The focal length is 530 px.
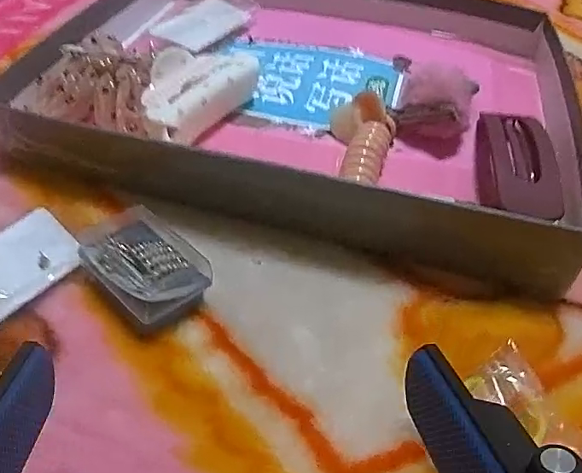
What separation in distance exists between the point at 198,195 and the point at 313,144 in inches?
2.77

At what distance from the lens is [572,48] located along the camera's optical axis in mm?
361

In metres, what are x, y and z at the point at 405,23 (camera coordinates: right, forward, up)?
(0.088, 0.358, 0.155)

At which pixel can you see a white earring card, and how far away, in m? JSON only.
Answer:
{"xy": [7, 282], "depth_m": 0.189}

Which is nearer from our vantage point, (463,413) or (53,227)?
(463,413)

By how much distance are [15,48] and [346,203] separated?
318 mm

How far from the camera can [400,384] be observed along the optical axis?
0.580 ft

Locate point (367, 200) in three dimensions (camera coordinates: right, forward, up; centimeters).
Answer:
(2.9, 19.6, 1.3)

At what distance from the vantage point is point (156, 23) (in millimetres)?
366

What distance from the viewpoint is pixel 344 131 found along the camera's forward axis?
26.0 cm

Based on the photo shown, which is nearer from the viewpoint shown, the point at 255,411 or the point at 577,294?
the point at 255,411

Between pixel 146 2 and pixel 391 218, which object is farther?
pixel 146 2

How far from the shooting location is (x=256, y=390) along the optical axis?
0.173 m

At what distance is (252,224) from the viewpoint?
22.7 centimetres

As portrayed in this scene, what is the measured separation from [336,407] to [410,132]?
160 mm

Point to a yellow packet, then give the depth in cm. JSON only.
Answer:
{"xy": [506, 381], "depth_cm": 16.5}

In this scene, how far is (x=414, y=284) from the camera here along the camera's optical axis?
0.209 meters

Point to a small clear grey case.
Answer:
(143,272)

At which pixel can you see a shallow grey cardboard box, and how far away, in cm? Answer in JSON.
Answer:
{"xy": [303, 210], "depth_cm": 21.1}

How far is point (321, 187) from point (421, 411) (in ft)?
0.347

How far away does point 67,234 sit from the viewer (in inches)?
8.16
